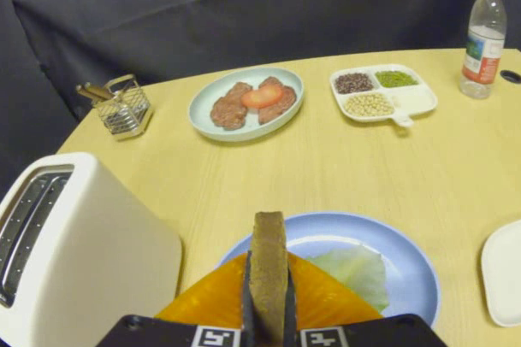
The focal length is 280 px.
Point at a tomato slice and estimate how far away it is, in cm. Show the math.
Location: (258, 98)
Endpoints: (243, 104), (282, 90)
Size in pixels = √((282 - 243)² + (104 - 90)²) = 41 px
Physical size ≈ 7.3 cm
Depth = focal length × physical size / size in pixels = 280 × 7.3 / 41 = 49.9 cm
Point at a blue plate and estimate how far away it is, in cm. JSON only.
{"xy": [323, 231], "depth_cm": 25.3}
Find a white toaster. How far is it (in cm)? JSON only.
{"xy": [76, 263], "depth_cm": 12.1}
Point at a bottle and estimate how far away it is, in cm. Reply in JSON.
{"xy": [487, 30], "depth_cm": 30.0}
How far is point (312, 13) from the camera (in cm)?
63.8
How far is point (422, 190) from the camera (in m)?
0.29
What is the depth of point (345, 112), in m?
0.41
